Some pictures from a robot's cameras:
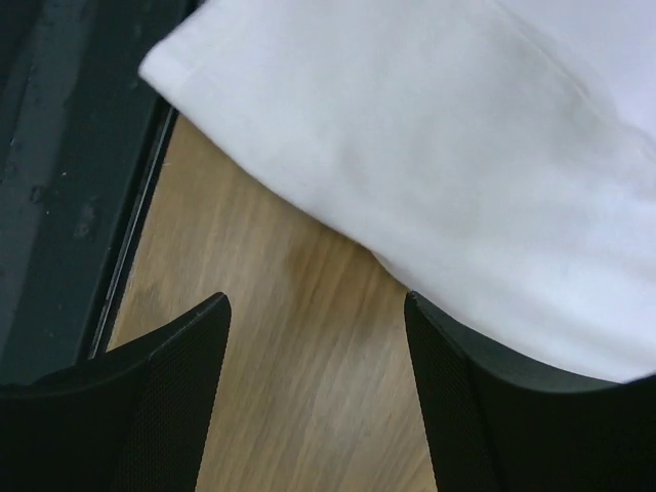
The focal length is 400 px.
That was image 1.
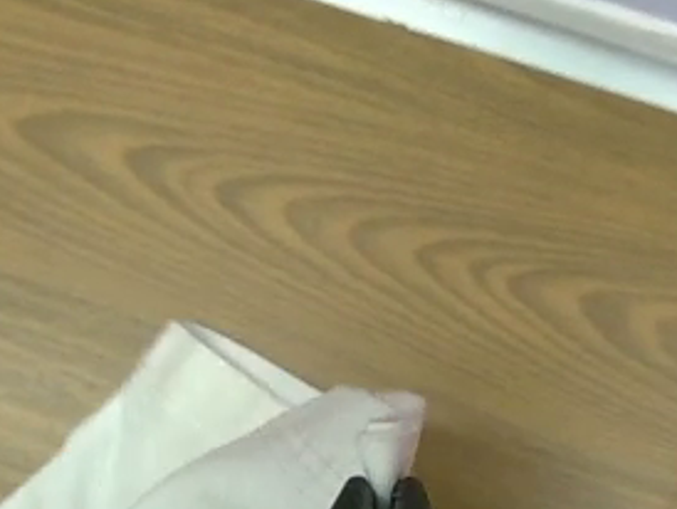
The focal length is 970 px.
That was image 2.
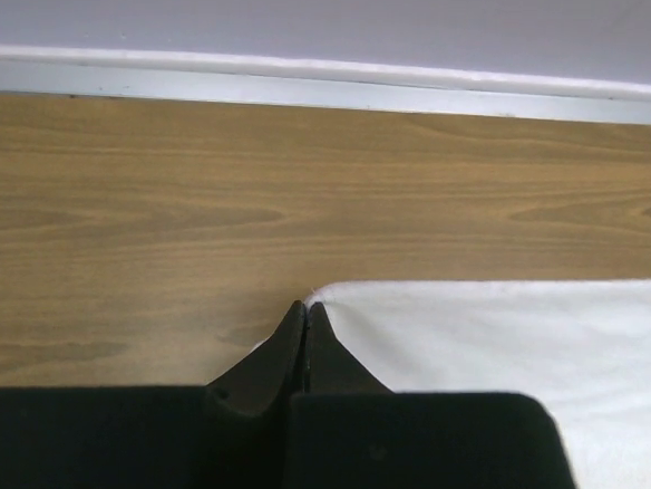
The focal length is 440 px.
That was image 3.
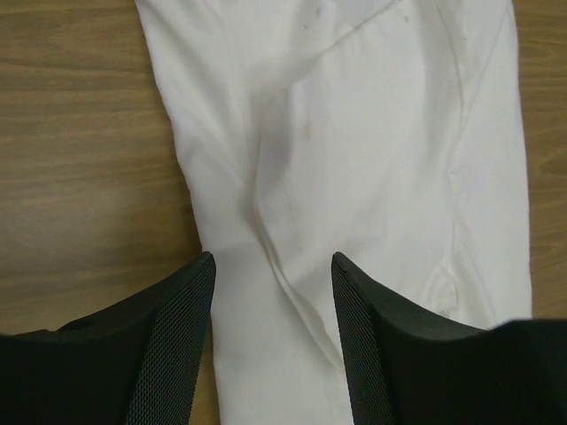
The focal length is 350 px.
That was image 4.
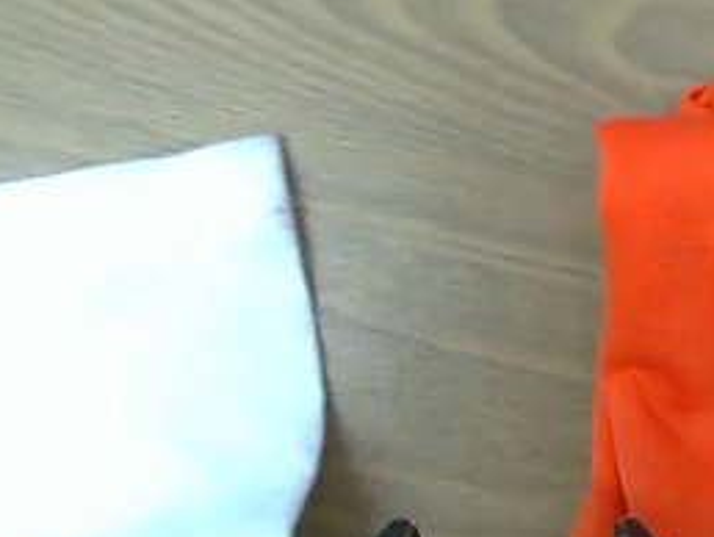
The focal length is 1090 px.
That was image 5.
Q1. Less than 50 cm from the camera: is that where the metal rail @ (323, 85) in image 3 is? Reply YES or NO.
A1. YES

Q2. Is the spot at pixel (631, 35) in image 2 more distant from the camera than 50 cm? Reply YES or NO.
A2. NO

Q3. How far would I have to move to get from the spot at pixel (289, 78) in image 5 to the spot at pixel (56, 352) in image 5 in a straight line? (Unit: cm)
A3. 7.2

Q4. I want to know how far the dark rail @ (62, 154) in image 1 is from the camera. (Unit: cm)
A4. 19.7

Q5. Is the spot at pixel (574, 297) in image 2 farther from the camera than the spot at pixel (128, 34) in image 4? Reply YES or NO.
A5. YES

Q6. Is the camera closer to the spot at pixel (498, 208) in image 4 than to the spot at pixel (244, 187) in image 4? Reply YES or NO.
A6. NO

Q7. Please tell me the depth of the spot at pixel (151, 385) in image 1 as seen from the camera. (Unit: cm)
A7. 8.6

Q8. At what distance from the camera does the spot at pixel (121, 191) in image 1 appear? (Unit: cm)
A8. 19.7

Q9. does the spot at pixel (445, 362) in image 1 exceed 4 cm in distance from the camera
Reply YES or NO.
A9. YES

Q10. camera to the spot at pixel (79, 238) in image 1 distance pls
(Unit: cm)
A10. 20.2

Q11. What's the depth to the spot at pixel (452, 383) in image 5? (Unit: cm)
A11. 21.0

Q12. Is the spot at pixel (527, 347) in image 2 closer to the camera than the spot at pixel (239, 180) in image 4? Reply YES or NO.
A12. NO

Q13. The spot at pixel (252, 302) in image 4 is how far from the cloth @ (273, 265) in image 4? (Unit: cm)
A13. 2.6

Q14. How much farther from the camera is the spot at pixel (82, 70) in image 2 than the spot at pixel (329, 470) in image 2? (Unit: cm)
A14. 5.1

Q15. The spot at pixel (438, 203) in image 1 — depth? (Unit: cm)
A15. 18.9

